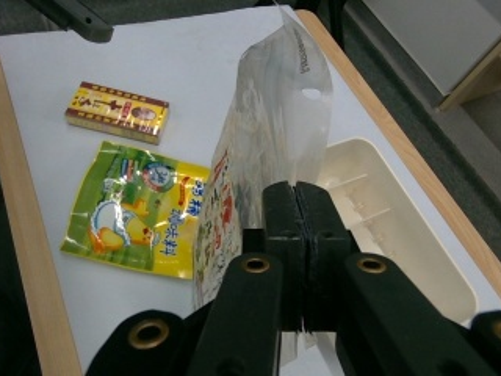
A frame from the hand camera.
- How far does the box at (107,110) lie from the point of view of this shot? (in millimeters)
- About 444 millimeters.
